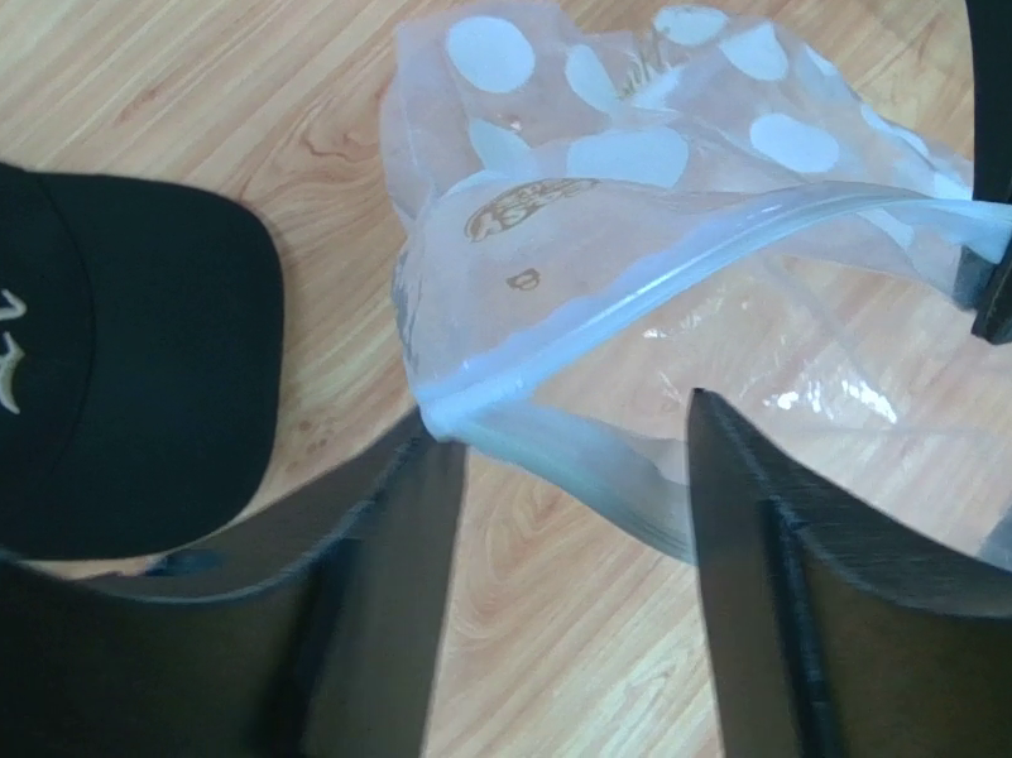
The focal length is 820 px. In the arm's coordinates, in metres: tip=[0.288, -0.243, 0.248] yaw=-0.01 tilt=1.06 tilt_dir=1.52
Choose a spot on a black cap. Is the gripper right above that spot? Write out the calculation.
Black cap: pixel (22, 320)
Spot straight below the gripper: (540, 442)
Error right in the image ≈ -0.200 m
Error up in the image ≈ 0.042 m
Image right, in the arm's axes = (cos(yaw), sin(yaw)) = (cos(-0.01), sin(-0.01)) = (1.000, -0.010)
Image up, in the arm's axes = (-sin(yaw), cos(yaw)) = (0.010, 1.000)
Move = error right · image right + error up · image up = -0.200 · (1.000, -0.010) + 0.042 · (0.010, 1.000) = (-0.200, 0.044) m
New position = tip + move = (0.288, -0.243) + (-0.200, 0.044) = (0.088, -0.199) m
Length of the move = √((-0.200)² + 0.044²) = 0.205 m
Lined up (within 0.02 m)? 0.205 ≥ 0.02, so no
